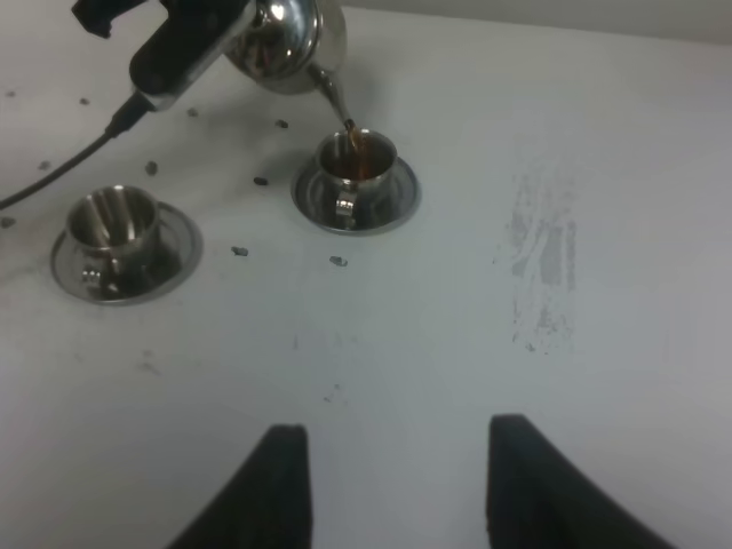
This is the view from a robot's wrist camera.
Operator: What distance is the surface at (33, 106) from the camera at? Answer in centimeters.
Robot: Approximately 58.9 centimeters.
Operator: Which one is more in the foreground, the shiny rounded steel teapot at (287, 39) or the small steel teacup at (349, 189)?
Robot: The shiny rounded steel teapot.
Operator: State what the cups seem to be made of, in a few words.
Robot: shiny metal, likely stainless steel
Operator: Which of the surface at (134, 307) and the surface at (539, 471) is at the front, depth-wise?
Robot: The surface at (539, 471).
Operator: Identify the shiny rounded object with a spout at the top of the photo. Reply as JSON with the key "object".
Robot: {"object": "teapot"}
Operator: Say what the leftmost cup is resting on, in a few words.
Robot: a round saucer
